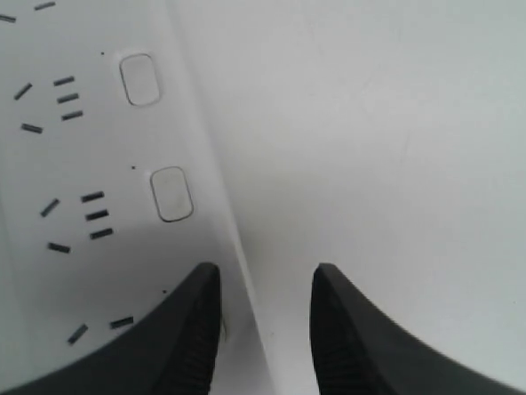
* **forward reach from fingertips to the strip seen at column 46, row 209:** 1.4 inches.
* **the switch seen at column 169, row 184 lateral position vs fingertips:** Left by 1.3 inches.
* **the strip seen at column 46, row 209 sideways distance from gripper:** Left by 2.8 inches.
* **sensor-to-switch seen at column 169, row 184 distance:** 5.9 inches.
